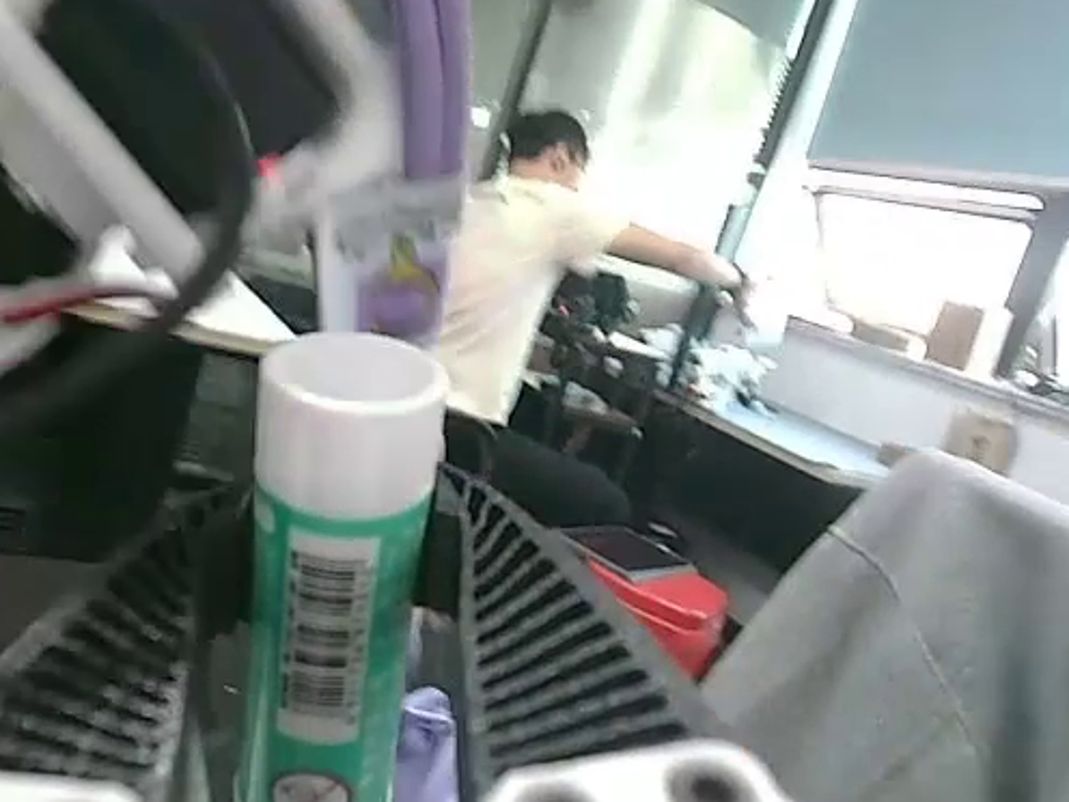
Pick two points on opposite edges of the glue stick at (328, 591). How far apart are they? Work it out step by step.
Physical size: about 1.9 cm
Edge pixels: (253, 588), (410, 596)
Apparent size = sqrt((410 - 253)^2 + (596 - 588)^2) = 157 px
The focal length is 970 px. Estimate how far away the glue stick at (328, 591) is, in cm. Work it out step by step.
Depth = focal length * physical size / apparent size = 970 * 1.9 / 157 = 11.7 cm
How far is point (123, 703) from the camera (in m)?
0.087
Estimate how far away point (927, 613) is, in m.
0.602
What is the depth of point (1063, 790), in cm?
52.3
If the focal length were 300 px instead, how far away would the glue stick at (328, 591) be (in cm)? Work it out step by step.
Depth = focal length * physical size / apparent size = 300 * 1.9 / 157 = 3.6 cm
